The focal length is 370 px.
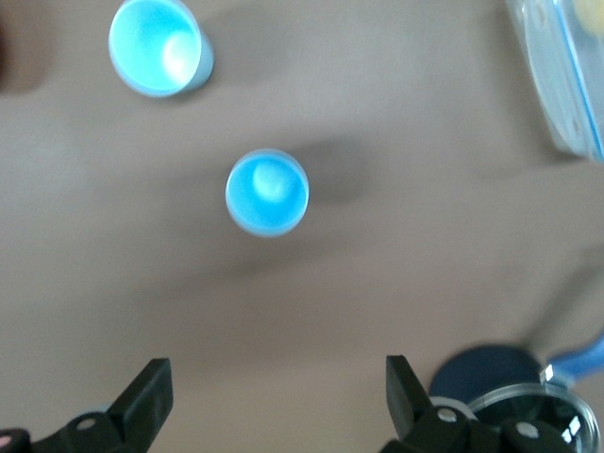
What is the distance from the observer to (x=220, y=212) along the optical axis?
431mm

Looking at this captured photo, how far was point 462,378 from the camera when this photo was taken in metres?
0.45

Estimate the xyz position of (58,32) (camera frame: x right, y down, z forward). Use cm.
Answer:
(-25.6, -20.4, 37.7)

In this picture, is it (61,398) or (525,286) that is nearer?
(525,286)

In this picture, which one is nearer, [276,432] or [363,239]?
[363,239]

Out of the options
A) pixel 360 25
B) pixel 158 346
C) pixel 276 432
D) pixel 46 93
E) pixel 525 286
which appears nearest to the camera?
pixel 360 25

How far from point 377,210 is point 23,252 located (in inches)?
17.38

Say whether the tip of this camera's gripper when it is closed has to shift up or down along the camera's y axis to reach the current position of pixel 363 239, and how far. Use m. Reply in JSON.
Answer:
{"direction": "up", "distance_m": 0.046}

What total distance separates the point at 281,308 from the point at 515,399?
0.28 m

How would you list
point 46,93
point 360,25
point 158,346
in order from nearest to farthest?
point 360,25, point 46,93, point 158,346

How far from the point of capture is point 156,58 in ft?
1.19

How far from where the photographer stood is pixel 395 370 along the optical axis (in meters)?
0.13

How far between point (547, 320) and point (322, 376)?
29.9 centimetres

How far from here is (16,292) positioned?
1.549 ft

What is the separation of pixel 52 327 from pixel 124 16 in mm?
408

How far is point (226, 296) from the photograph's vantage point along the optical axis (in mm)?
463

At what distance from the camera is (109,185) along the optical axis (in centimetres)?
42.5

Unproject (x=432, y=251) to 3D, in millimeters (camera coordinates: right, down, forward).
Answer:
(153, 28, 436)

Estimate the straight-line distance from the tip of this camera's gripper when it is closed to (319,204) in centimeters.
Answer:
27.5

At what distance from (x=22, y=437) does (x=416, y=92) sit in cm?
39.8

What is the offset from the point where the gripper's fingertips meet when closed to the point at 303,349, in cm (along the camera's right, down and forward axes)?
(0.9, 10.2, 32.0)

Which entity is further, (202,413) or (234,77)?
(202,413)

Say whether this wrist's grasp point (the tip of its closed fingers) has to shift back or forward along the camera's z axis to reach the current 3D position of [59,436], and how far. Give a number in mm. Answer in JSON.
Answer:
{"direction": "back", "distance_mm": 65}

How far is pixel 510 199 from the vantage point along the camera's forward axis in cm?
41.4

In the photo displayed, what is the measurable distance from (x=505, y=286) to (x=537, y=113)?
20.3 cm

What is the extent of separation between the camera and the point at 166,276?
18.01 inches

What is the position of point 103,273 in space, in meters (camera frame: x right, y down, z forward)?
(-0.255, 0.057, 0.460)
